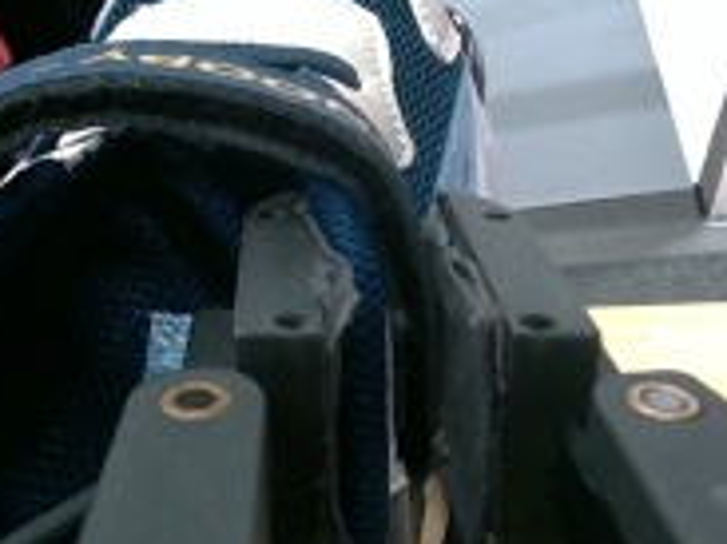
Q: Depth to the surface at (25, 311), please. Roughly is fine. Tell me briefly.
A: Close to 4 inches.
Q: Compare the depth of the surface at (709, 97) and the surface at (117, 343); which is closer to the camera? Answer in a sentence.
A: The surface at (117, 343) sits closer.
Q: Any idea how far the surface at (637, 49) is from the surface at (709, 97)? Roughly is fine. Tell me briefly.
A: About 13 inches, straight-line.
